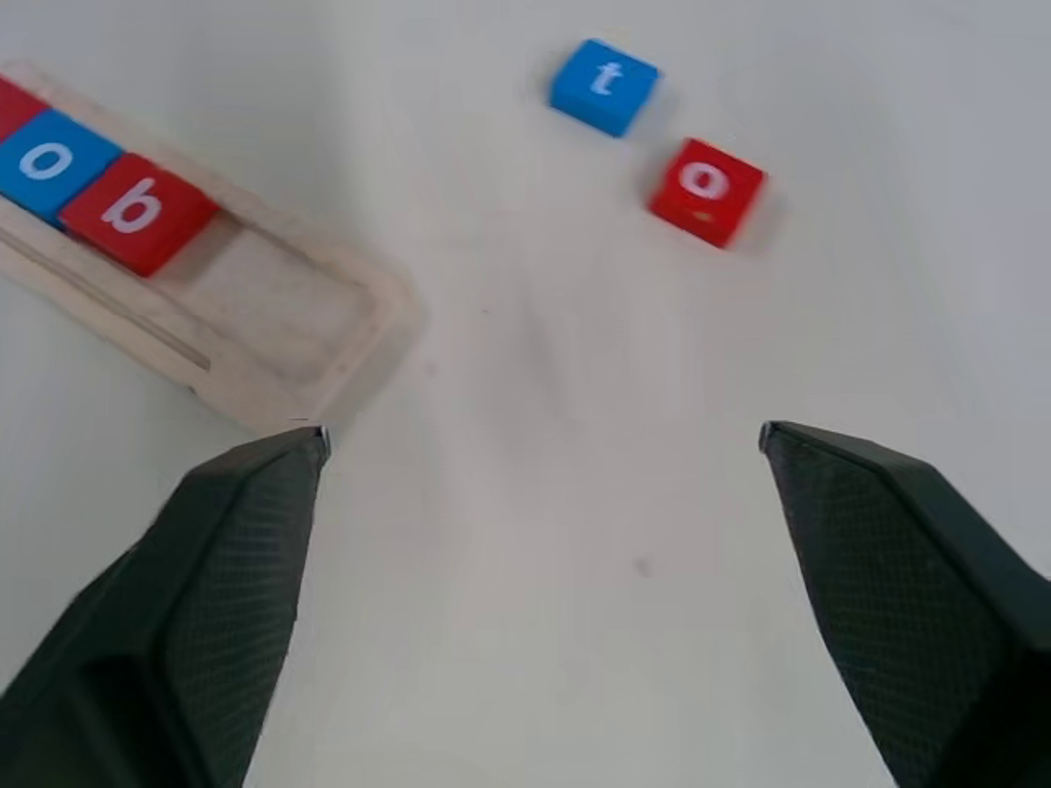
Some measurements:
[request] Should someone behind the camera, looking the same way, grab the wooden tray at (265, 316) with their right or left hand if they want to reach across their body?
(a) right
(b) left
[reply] (a)
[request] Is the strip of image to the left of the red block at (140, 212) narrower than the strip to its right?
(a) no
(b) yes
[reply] (b)
